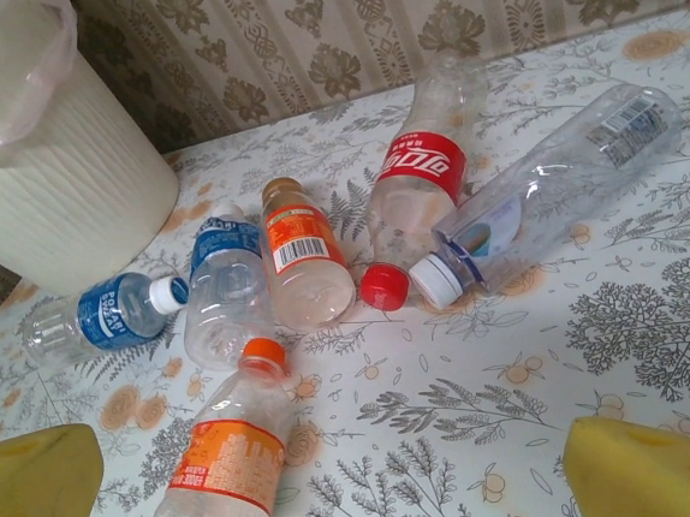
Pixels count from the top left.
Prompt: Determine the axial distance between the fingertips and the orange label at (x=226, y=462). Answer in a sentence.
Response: Along the tool axis, the orange label at (x=226, y=462) sits beyond the tool tip by 4.5 inches.

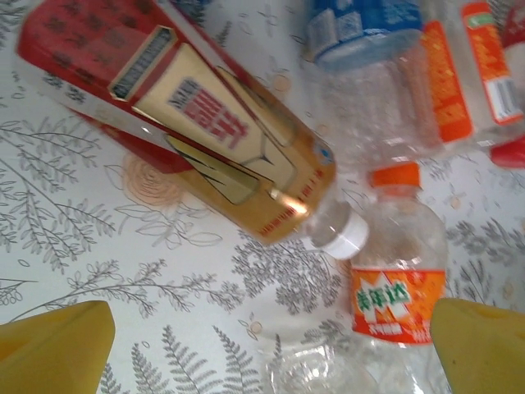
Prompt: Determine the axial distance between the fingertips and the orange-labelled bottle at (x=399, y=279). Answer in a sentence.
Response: Along the tool axis, the orange-labelled bottle at (x=399, y=279) sits beyond the tool tip by 3.0 inches.

